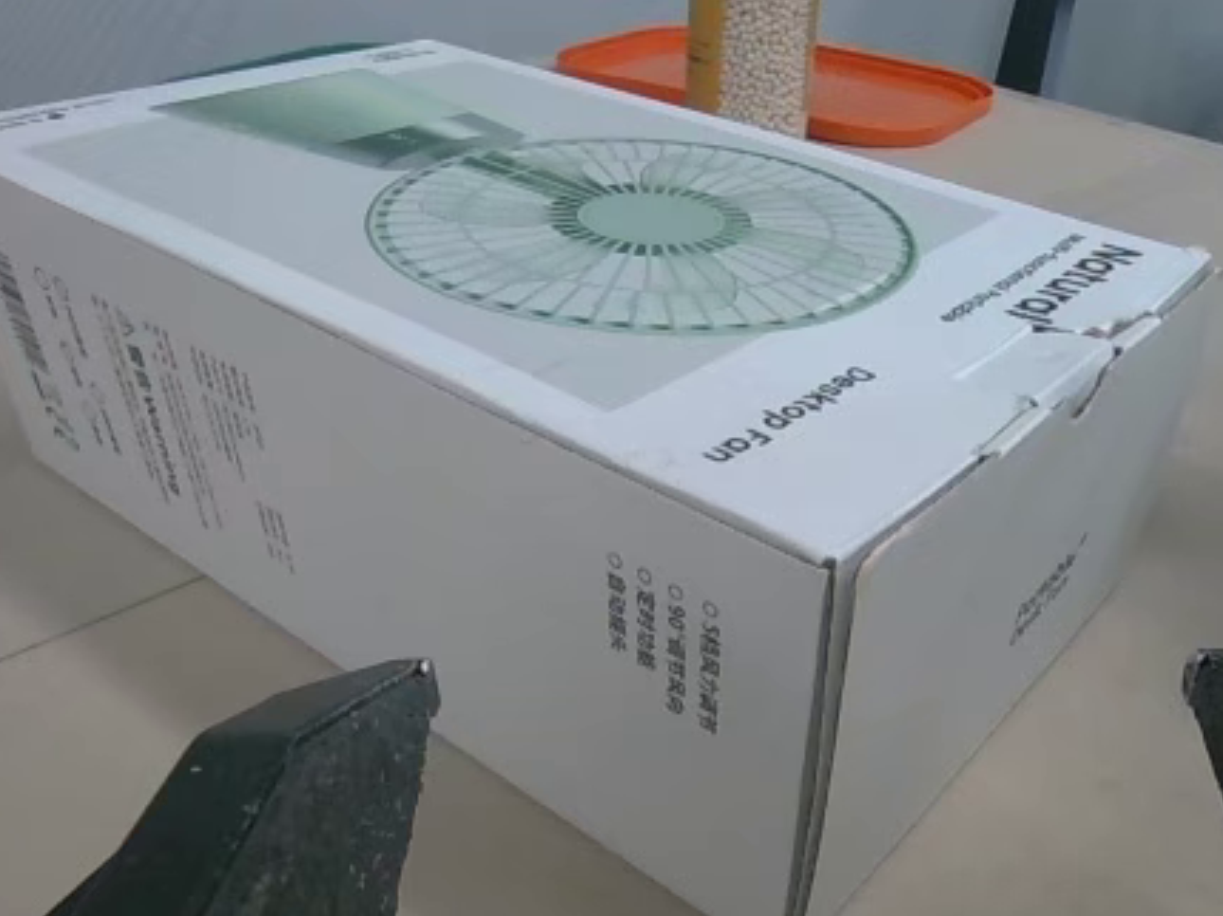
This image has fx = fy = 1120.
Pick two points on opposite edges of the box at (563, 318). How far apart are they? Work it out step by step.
Actual span ≈ 24.9 cm
Edges: (208, 78), (1056, 652)
Span in pixels = √((1056 - 208)² + (652 - 78)²) = 1024 px
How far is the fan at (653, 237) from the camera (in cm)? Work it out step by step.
Actual span ≈ 10.6 cm
Edges: (371, 237), (911, 237)
Span in pixels = 911 - 371 = 540 px
Distance = focal length · actual span / span in pixels = 1120 · 10.6 / 540 = 22.0 cm
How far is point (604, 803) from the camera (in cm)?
19.4
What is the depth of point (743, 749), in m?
0.165
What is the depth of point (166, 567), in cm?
25.4
